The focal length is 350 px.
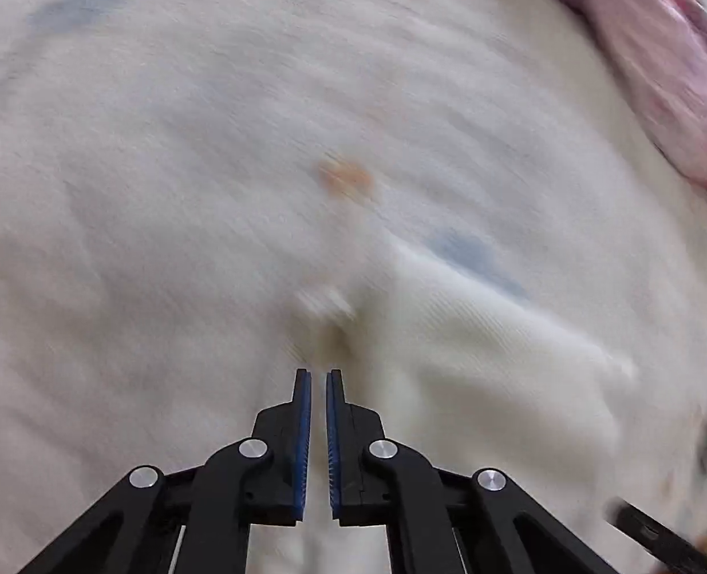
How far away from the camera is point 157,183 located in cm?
26.2

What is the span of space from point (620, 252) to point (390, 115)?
35.4 cm

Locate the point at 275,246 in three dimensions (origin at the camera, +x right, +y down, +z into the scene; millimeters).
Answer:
(-61, -32, 277)

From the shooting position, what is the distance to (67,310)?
9.05 inches

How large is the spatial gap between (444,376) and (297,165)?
8.80 inches

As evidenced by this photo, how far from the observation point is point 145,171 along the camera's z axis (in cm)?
26.2

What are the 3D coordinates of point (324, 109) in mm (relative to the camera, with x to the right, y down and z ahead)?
(-25, -172, 315)

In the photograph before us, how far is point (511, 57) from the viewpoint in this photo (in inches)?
16.00

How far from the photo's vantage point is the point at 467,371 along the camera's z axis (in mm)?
304

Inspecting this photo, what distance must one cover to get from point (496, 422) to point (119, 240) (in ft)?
1.226

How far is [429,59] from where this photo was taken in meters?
0.365

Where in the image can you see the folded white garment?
(485, 357)

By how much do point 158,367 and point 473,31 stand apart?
22.29 inches

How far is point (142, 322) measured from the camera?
0.245 meters

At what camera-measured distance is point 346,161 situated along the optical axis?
0.308 m

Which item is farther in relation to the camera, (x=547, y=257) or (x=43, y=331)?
(x=547, y=257)

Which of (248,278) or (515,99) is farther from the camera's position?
(515,99)
